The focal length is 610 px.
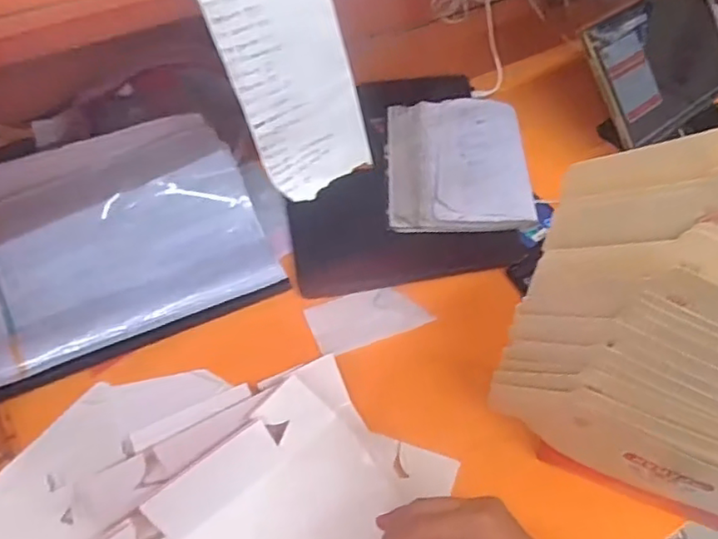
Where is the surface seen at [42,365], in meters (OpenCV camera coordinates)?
(-0.292, 0.093, 0.615)

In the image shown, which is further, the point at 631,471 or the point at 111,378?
the point at 111,378

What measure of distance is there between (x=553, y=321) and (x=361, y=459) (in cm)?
24.6

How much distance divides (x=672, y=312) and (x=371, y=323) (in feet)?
1.278

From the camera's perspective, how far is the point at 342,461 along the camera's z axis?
0.531 metres

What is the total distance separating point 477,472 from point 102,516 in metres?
0.367

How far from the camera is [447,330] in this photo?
64.2 cm

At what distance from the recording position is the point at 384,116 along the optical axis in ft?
2.644

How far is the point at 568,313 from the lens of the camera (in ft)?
1.155

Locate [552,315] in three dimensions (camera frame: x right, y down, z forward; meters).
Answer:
(0.123, 0.029, 0.367)

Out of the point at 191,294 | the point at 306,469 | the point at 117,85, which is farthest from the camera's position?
the point at 117,85

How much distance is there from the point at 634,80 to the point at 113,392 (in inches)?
27.56

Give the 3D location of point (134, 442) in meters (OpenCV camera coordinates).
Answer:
(-0.198, 0.158, 0.569)

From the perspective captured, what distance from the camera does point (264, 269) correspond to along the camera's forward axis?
67.8 cm

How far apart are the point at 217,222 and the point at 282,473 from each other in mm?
311

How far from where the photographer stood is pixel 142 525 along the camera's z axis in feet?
1.597

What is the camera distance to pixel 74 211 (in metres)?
0.712

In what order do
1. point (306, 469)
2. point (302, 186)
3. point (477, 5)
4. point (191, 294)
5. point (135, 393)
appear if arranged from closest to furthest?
point (302, 186), point (306, 469), point (135, 393), point (191, 294), point (477, 5)

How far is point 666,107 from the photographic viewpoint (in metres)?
0.862

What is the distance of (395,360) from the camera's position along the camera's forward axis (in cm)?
64.5

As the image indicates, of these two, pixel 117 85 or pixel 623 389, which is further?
pixel 117 85

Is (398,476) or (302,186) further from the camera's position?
(398,476)

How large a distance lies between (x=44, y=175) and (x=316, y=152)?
41.0cm
